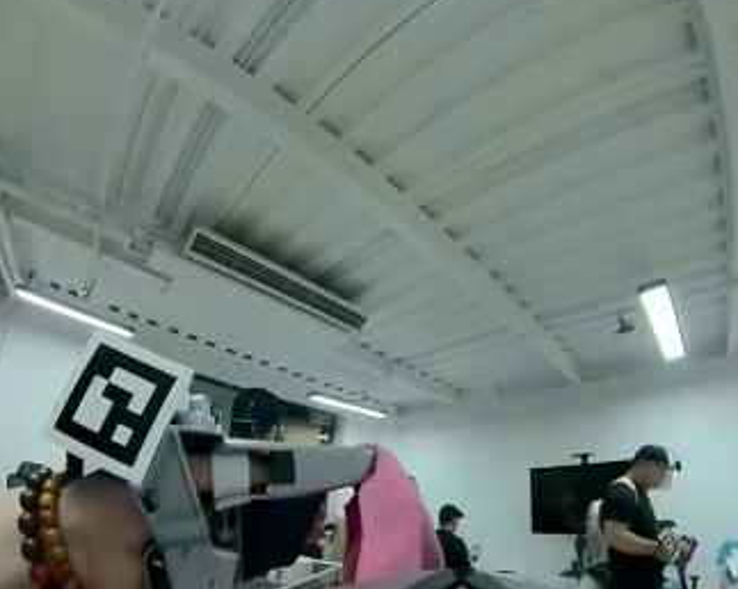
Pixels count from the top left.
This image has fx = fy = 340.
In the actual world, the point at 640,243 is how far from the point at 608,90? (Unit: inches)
42.1 inches
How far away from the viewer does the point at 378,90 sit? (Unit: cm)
166.2 centimetres
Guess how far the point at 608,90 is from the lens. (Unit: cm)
133.2 centimetres
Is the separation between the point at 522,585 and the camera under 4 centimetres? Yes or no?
no
